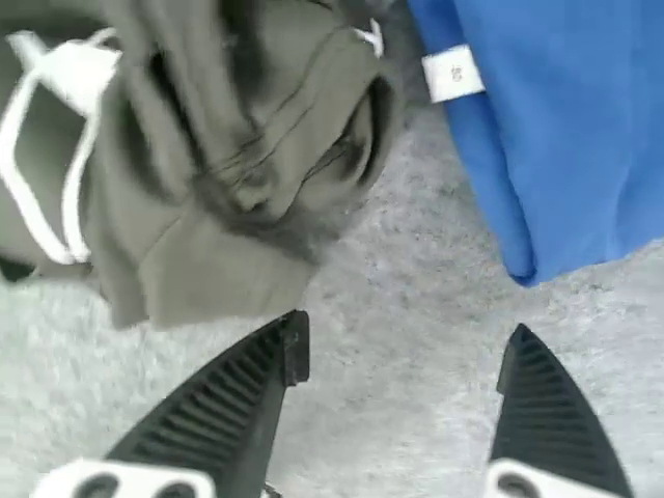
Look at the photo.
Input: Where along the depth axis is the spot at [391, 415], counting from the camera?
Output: Roughly 247 mm.
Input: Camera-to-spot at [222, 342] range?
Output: Roughly 229 mm.
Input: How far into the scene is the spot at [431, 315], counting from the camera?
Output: Roughly 218 mm.
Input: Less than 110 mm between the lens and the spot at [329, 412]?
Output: No.
